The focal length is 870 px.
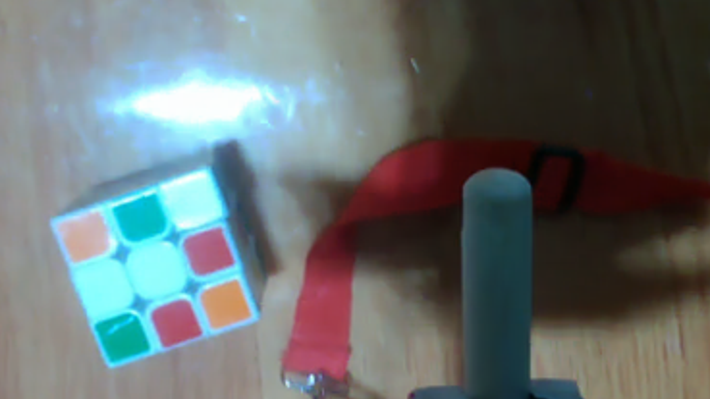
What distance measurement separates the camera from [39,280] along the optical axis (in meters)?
0.34

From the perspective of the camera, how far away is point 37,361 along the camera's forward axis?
1.140 ft

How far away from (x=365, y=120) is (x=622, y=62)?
0.334 ft

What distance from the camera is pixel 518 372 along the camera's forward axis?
168 mm

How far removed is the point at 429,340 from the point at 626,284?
83 mm

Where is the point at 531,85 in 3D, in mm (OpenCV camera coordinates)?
(69, -44, 341)

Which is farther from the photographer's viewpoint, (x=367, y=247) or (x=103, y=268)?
(x=367, y=247)

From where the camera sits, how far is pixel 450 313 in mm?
355

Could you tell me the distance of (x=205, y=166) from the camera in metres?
0.29

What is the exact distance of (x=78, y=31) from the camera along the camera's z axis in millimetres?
326

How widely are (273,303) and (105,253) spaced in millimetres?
85

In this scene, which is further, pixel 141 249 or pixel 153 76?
pixel 153 76

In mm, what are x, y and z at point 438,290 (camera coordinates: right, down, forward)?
(34, 37, 353)

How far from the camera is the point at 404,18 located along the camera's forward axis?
333 mm

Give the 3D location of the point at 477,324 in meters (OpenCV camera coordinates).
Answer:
(0.024, 0.024, 0.168)

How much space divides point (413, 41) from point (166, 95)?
0.10 m

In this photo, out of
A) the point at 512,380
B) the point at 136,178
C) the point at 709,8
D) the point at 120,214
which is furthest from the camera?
the point at 709,8

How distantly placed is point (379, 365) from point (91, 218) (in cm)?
13.6

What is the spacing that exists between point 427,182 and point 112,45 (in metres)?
0.13

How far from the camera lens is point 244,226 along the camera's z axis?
32.2cm

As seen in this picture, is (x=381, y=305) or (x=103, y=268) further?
(x=381, y=305)

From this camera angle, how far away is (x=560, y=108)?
0.34 metres

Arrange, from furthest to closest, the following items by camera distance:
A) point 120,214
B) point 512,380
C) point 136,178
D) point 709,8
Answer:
point 709,8
point 136,178
point 120,214
point 512,380
